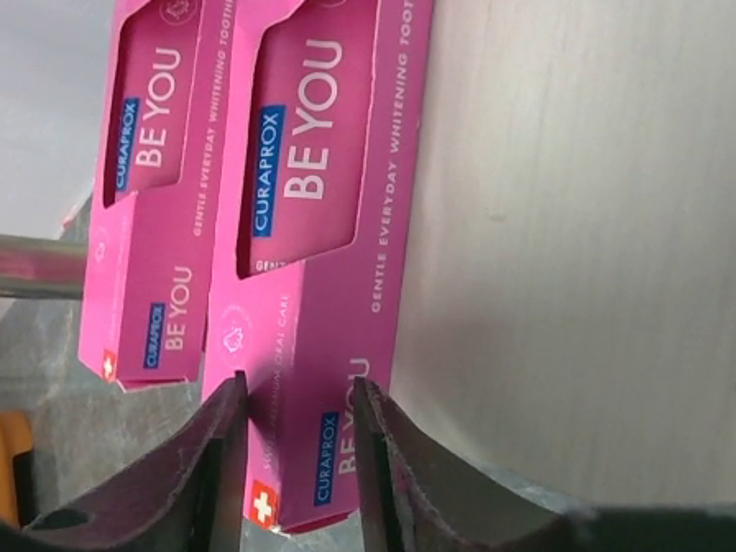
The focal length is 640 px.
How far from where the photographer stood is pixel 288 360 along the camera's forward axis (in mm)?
144

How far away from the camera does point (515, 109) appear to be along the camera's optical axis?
0.142m

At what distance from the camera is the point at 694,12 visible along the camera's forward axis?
0.118 meters

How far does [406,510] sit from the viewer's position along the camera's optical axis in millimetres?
78

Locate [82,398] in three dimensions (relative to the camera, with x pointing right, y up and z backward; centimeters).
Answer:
(-21.4, -9.2, -46.1)

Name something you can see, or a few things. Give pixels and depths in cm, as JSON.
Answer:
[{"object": "shelf", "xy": [610, 204], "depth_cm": 12.6}, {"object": "pink carton", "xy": [322, 204], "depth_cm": 15.2}]

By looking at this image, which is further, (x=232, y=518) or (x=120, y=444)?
(x=120, y=444)

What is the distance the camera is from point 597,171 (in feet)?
0.421

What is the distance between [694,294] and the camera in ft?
0.376

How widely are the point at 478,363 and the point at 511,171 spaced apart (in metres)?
0.042

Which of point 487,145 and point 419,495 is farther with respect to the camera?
point 487,145

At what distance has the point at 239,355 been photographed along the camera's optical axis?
156 mm

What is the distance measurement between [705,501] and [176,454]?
8.8 cm

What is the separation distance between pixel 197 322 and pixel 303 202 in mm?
79

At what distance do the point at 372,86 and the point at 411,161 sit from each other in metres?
0.020

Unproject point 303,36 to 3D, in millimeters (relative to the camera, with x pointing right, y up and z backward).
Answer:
(-16, 56, -152)

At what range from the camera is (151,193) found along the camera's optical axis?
7.84 inches

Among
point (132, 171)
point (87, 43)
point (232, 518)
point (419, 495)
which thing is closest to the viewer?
point (419, 495)
